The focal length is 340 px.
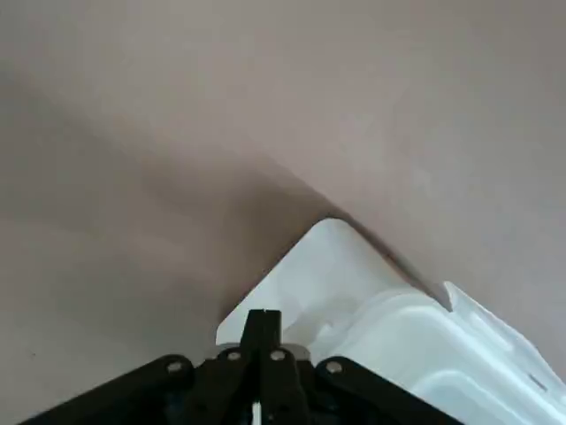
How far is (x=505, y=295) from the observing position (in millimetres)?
300

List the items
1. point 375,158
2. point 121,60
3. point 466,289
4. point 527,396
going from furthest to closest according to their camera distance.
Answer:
point 466,289, point 375,158, point 121,60, point 527,396

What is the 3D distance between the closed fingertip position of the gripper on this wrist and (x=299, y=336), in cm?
1.5

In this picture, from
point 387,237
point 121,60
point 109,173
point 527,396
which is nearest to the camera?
point 527,396

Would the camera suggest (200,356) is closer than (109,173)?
No

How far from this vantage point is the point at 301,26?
0.193m

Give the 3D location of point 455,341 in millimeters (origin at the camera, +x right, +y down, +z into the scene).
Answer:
(68, 49, 134)

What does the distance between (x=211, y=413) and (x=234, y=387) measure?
19 millimetres

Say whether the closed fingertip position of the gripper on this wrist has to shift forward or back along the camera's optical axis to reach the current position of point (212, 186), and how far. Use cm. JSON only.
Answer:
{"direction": "forward", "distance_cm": 6.3}

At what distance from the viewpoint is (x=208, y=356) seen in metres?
0.271

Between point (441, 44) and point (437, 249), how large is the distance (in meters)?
0.146

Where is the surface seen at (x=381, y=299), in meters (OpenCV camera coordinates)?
(0.040, 0.034, 0.142)

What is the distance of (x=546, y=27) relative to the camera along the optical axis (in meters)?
0.216

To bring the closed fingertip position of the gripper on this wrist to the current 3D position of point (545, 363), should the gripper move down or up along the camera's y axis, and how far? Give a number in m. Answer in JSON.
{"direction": "down", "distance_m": 0.033}

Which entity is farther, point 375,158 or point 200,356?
point 200,356

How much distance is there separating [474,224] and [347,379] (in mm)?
217

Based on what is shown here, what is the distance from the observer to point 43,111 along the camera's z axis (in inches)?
7.39

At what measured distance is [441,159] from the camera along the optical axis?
0.785 feet

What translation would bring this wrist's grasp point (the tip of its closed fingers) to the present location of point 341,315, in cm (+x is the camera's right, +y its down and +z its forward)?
(3.3, -0.8, -0.9)

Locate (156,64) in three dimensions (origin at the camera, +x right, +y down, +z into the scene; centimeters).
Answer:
(-7.1, -8.5, 18.8)

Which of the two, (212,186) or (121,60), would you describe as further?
(212,186)

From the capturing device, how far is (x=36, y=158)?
0.196 metres

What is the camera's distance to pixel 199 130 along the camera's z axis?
20.5cm

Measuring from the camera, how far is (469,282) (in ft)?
0.944

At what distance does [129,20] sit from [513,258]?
1.064 ft

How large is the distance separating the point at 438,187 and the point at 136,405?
0.229 metres

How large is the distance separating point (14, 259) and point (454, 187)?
0.301 m
